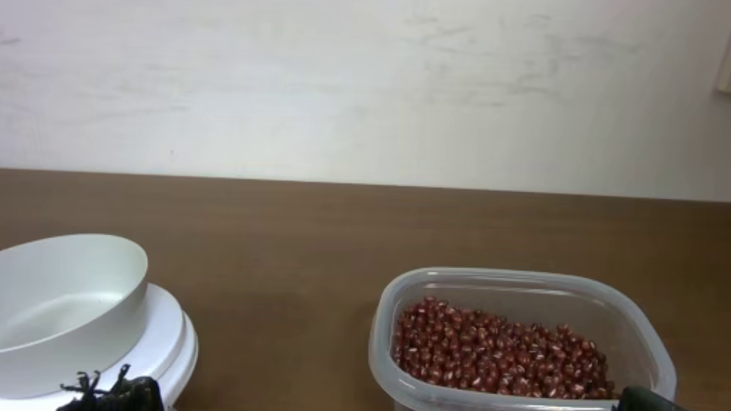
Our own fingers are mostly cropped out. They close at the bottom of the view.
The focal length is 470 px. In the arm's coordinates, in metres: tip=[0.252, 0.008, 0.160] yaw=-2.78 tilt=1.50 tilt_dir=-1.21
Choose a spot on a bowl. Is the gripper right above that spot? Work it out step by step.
Bowl: pixel (42, 320)
Spot straight below the gripper: below the image
Offset right in the image ≈ -0.238 m
Offset up in the image ≈ 0.179 m
Image right, in the arm's axes = (cos(yaw), sin(yaw)) = (cos(-2.78), sin(-2.78)) = (-0.935, -0.354)
Image up, in the arm's axes = (-sin(yaw), cos(yaw)) = (0.354, -0.935)
Move = offset right * image right + offset up * image up = -0.238 * (-0.935, -0.354) + 0.179 * (0.354, -0.935) = (0.286, -0.083) m
New position = tip + move = (0.252, 0.008) + (0.286, -0.083) = (0.538, -0.075) m
Length of the move = sqrt(0.286^2 + (-0.083)^2) = 0.298 m
Lined up (within 0.02 m)? 0.298 >= 0.02, so no
